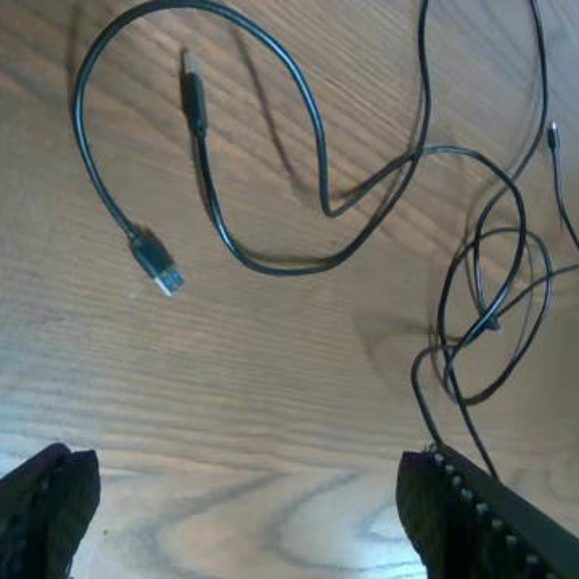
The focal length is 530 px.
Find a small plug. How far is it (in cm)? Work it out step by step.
Position in the image: (156, 262)
Edge pixels: (137, 234), (177, 288)
Apparent size = sqrt((177 - 137)^2 + (288 - 234)^2) = 67 px
Physical size: about 3.6 cm
Depth = focal length * physical size / apparent size = 530 * 3.6 / 67 = 28.5 cm
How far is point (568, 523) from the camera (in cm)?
64.4
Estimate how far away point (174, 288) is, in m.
0.284
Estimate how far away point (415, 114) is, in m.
0.417
